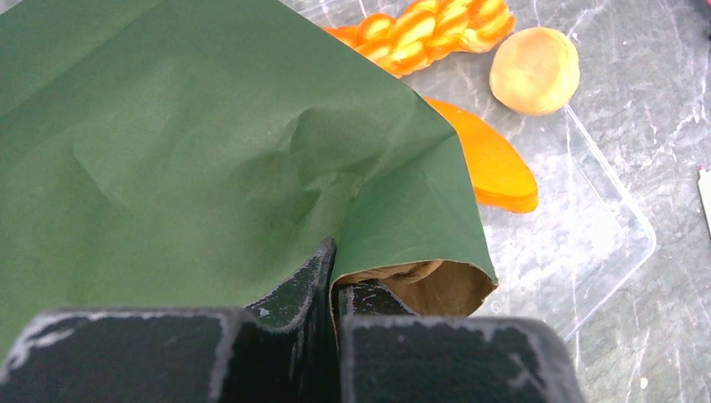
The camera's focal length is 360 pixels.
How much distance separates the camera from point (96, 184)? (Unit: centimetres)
Point (96, 184) sits about 23.7 centimetres away.
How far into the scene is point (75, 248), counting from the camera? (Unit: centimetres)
Estimated at 23.2 centimetres.
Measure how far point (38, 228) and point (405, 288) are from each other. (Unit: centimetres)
I'd say 23.8 centimetres.
